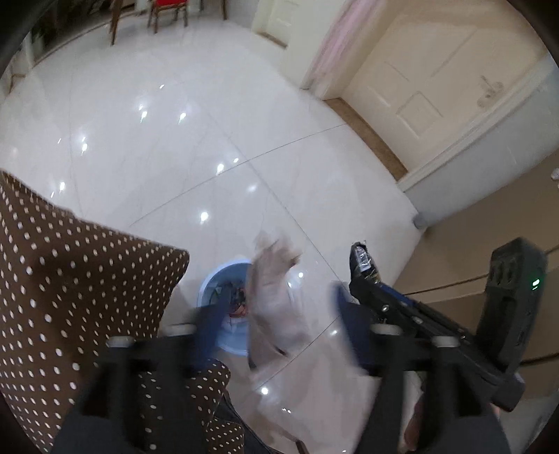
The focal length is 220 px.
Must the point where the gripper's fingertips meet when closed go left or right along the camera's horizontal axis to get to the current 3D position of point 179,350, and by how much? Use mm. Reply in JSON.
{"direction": "left", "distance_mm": 39}

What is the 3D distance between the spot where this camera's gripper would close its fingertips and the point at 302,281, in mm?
771

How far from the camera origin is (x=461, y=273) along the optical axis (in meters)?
0.630

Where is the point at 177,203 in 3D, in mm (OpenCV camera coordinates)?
(-439, -126, 817)

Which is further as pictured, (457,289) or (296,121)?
(296,121)

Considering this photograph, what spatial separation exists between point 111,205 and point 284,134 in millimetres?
968

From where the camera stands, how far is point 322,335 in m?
0.825

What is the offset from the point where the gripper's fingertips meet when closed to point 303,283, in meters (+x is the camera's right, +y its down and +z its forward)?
(0.085, 0.169, 0.748)

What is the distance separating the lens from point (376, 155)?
1365 millimetres

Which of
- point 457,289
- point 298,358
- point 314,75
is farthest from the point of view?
point 314,75

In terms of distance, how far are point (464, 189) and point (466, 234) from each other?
41.9 cm

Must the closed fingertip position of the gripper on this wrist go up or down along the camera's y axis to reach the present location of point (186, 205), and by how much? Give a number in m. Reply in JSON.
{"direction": "up", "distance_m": 0.154}

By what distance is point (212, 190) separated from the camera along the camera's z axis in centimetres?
88.7

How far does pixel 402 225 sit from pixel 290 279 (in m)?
0.839

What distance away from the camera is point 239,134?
1.037 meters

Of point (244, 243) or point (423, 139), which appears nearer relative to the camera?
point (244, 243)

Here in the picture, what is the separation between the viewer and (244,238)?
0.862 metres

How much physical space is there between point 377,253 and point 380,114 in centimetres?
109.1

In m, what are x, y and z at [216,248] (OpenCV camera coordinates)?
(-0.258, 0.055, 0.814)

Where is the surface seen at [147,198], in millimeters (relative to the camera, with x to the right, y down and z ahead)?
(-575, -151, 778)

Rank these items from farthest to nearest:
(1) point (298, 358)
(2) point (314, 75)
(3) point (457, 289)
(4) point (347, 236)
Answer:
(2) point (314, 75) > (4) point (347, 236) > (1) point (298, 358) > (3) point (457, 289)

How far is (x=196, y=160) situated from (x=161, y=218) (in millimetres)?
324

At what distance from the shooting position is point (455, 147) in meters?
0.909

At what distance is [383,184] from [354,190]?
28.4 centimetres

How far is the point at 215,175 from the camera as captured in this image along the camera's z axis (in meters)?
0.914

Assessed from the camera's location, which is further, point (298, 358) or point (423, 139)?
point (423, 139)

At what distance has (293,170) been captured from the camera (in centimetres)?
106.2
